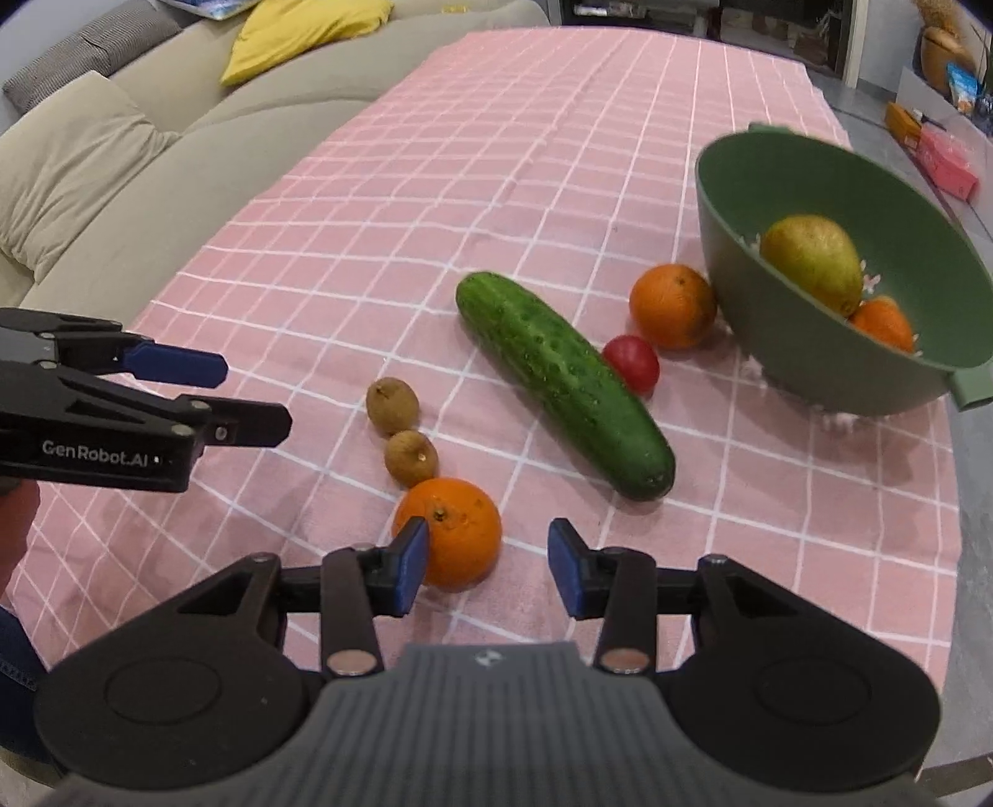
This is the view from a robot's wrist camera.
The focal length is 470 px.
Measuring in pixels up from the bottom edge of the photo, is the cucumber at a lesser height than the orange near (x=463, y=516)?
no
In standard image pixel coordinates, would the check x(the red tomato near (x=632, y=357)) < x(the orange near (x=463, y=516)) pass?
no
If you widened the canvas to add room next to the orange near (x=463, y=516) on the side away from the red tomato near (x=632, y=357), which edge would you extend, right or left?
left
